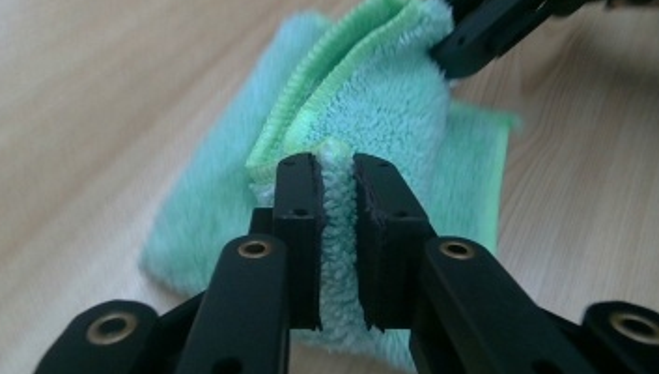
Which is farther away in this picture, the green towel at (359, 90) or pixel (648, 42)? pixel (648, 42)
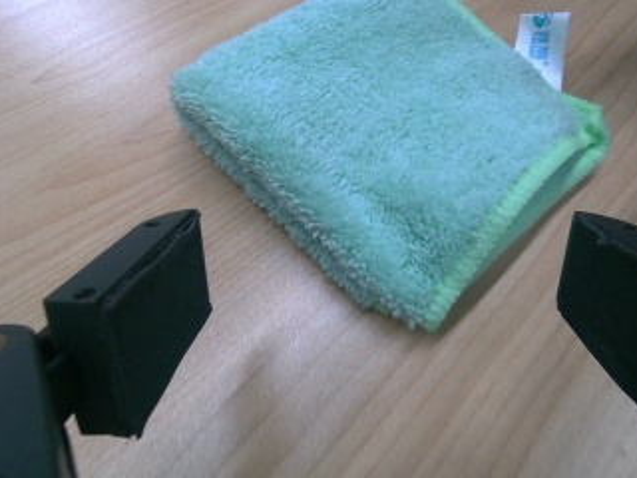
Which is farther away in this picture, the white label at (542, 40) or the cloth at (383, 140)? white label
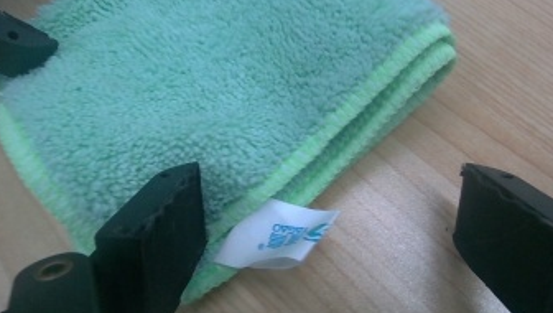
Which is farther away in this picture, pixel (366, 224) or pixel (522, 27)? pixel (522, 27)
